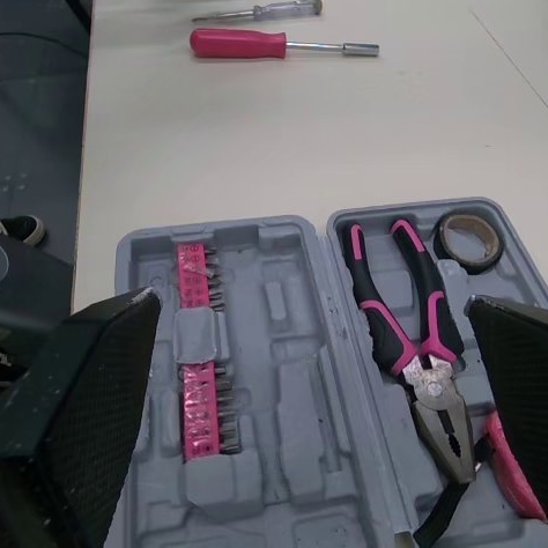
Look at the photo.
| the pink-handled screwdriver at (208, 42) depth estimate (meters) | 0.400 |
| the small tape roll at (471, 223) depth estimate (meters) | 0.294 |
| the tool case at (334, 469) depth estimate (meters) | 0.208 |
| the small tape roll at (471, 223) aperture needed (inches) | 1.7 |
